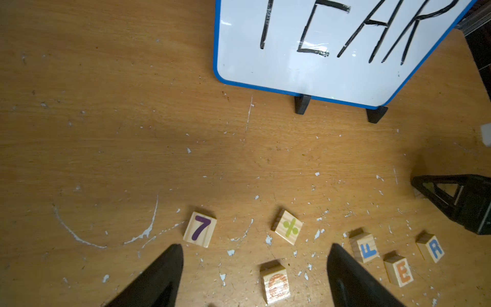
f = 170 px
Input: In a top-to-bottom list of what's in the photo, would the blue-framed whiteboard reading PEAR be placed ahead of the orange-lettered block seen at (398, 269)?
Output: yes
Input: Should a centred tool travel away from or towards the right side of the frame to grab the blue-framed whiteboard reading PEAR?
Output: towards
